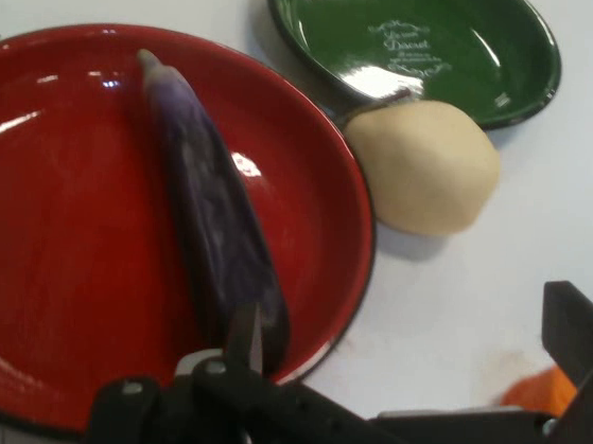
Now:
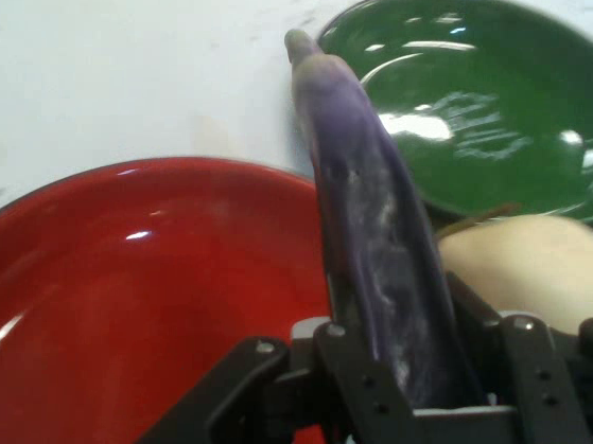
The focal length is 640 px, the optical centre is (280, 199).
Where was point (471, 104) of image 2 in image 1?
[406, 32]
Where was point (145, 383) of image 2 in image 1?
[105, 193]
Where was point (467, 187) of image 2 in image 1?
hidden
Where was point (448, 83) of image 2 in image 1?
[389, 12]
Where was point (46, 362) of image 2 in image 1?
[25, 167]
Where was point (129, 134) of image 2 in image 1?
[109, 12]
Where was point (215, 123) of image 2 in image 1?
[184, 15]
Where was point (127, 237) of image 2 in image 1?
[100, 88]
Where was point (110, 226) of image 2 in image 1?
[87, 75]
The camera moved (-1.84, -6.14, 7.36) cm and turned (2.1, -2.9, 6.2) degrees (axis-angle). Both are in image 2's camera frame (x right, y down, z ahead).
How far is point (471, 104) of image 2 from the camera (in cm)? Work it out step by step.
Match in image 1: (406, 32)
Lens distortion: small
With the camera's turn undone = (406, 32) rotated by (-2.1, 2.9, -6.2) degrees = (421, 41)
Disparity in y = 41 - 104 = -63 px
Pixels from centre = 41 - 199 = -158 px
Depth = (focal length * move down - pixels from centre * move ahead) / disparity = (640 * (-6.14) - (-158) * 7.36) / (-63) = (-3929.6 - (-1162.88)) / (-63) = -2766.72 / (-63) = 43.9 cm
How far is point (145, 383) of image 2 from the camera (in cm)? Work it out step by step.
Match in image 1: (105, 193)
Lens distortion: small
With the camera's turn undone = (105, 193) rotated by (-2.1, 2.9, -6.2) degrees = (141, 233)
Disparity in y = 233 - 383 = -150 px
Pixels from centre = 233 - 199 = 34 px
Depth = (focal length * move down - pixels from centre * move ahead) / disparity = (640 * (-6.14) - 34 * 7.36) / (-150) = (-3929.6 - 250.24) / (-150) = -4179.84 / (-150) = 27.9 cm
